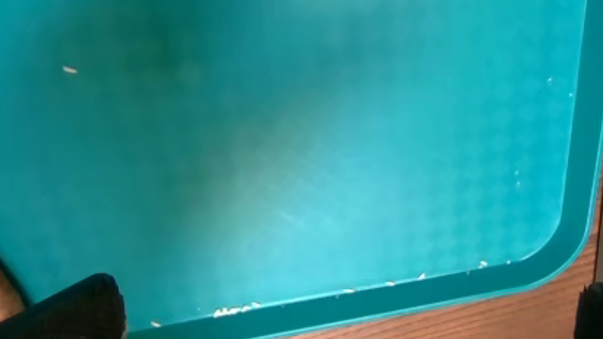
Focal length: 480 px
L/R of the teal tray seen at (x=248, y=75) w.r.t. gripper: left
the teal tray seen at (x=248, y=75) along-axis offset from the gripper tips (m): 0.17
